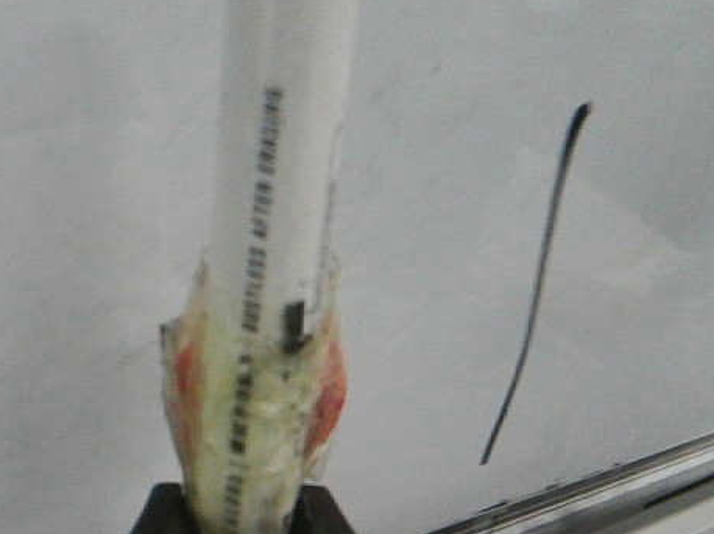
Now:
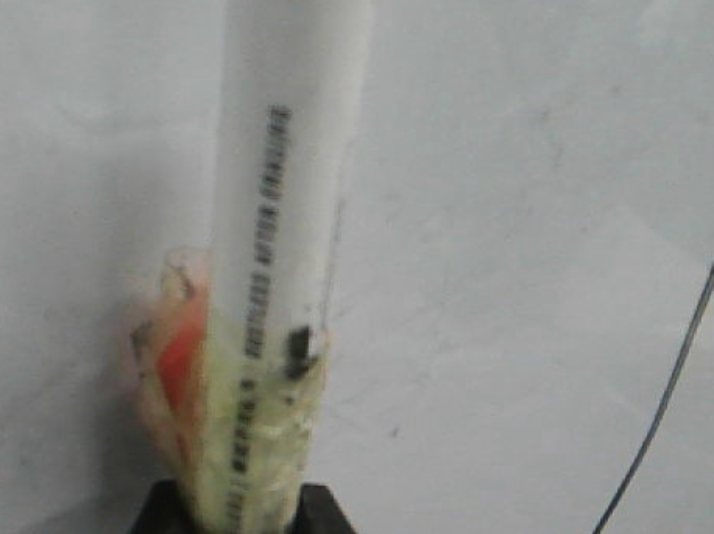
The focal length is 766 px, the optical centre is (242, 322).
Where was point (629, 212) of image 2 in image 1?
[466, 165]
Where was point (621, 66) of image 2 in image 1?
[436, 48]
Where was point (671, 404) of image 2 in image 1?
[536, 324]
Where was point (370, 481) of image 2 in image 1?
hidden
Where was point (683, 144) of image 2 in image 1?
[503, 105]
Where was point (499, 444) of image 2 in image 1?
[390, 370]
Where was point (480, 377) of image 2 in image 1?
[364, 313]
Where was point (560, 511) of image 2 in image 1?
[455, 424]
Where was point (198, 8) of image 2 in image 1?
[82, 37]
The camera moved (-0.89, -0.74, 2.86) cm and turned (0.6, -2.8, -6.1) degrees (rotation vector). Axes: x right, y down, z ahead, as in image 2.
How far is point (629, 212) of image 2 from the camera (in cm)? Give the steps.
Same point in image 1: (466, 165)
Lens distortion: small
Without the rotation = (466, 165) rotated by (-0.6, 2.8, 6.1) degrees = (522, 198)
Parallax in x = 522 - 629 = -107 px
Pixels from centre = 522 - 242 = 280 px
Depth = (focal length * move right - pixels from centre * move ahead) / parallax = (766 * (-0.89) - 280 * 2.86) / (-107) = (-681.74 - 800.8) / (-107) = -1482.54 / (-107) = 13.9 cm
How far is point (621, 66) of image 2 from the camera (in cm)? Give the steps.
Same point in image 1: (436, 48)
Lens distortion: small
Without the rotation = (436, 48) rotated by (-0.6, 2.8, 6.1) degrees = (504, 77)
Parallax in x = 504 - 621 = -117 px
Pixels from centre = 504 - 242 = 262 px
Depth = (focal length * move right - pixels from centre * move ahead) / parallax = (766 * (-0.89) - 262 * 2.86) / (-117) = (-681.74 - 749.32) / (-117) = -1431.06 / (-117) = 12.2 cm
